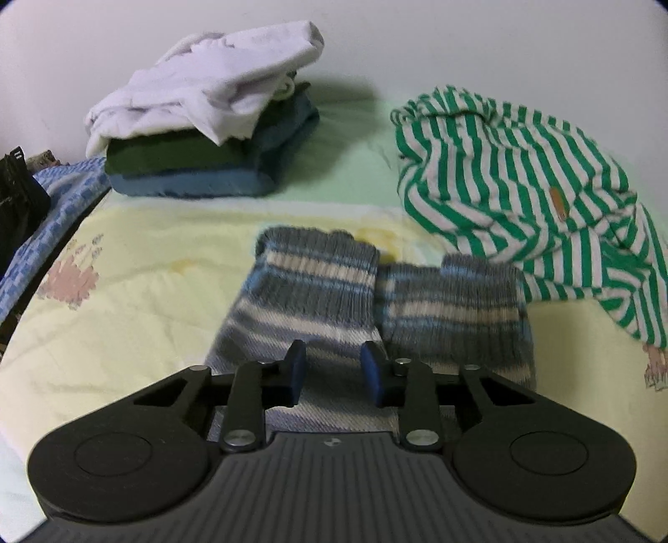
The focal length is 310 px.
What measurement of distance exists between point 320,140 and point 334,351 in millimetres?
273

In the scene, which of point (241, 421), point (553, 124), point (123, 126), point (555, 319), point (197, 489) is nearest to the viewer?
point (197, 489)

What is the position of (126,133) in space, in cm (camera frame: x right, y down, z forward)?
(-18.5, -12.1, 21.1)

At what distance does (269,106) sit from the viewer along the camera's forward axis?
0.854 ft

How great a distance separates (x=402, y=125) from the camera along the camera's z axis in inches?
11.01

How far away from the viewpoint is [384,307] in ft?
0.615

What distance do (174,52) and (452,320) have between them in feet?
1.225

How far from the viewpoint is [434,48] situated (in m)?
0.306

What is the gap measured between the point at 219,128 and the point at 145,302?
0.502 feet

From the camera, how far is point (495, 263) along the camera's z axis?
0.190m

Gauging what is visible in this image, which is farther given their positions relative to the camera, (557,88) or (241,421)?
(557,88)

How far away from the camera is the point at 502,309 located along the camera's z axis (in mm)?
166

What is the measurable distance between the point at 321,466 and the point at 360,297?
139 mm

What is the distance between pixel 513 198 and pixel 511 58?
22.8 centimetres

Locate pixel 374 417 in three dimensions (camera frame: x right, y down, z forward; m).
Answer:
(0.021, 0.075, 0.145)

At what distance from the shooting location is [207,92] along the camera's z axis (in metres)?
0.184

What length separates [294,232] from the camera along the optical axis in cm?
21.4

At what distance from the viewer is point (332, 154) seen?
32.9cm

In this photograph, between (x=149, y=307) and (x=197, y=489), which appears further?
(x=149, y=307)

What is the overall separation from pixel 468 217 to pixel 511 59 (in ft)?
0.902

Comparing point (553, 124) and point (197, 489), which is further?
point (553, 124)

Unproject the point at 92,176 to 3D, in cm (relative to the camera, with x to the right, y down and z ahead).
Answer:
(-45.5, -17.5, 43.5)

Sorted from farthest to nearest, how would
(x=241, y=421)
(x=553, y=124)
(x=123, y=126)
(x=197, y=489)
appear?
(x=553, y=124) → (x=123, y=126) → (x=241, y=421) → (x=197, y=489)
